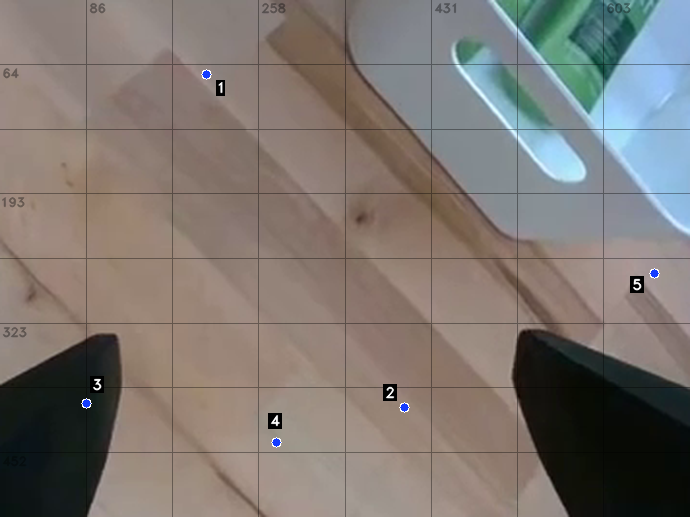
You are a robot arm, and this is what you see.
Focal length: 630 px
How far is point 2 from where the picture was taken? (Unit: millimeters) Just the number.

242

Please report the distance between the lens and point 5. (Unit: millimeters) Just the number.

295

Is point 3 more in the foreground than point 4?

Yes

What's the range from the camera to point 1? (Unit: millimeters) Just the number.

224

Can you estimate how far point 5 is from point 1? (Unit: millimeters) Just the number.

212

